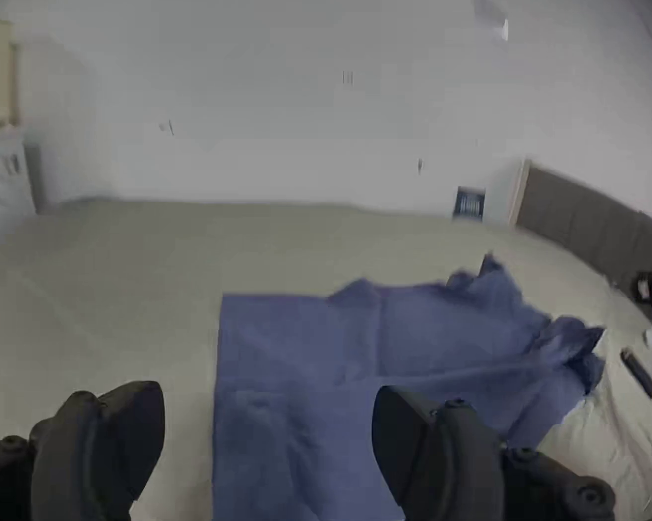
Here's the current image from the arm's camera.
1. How far does the spot at (345,283) lie from the point of view of this shot?
51.8cm
2. Estimate the camera's range to the spot at (346,399).
28.8cm
3. Estimate the extra distance from the camera to the spot at (512,268) compared with the spot at (252,338).
39.2cm
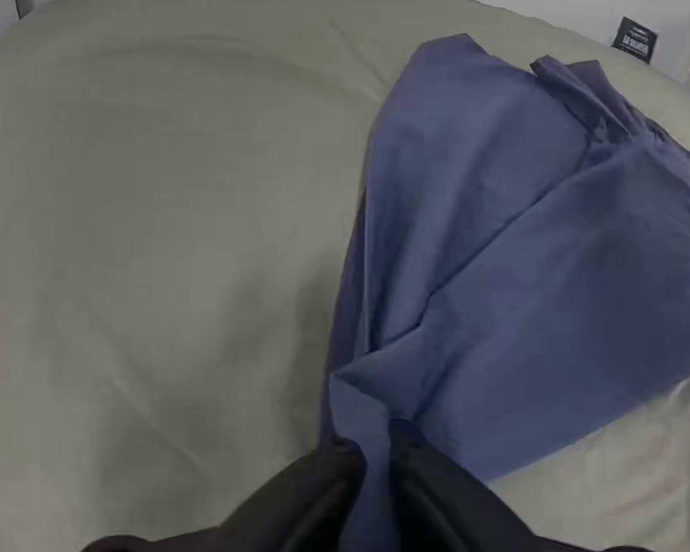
4. How far does the spot at (580,120) lie from the point of view of this shot?
26.2cm
5. Estimate the camera's range to the spot at (359,395).
12.1cm
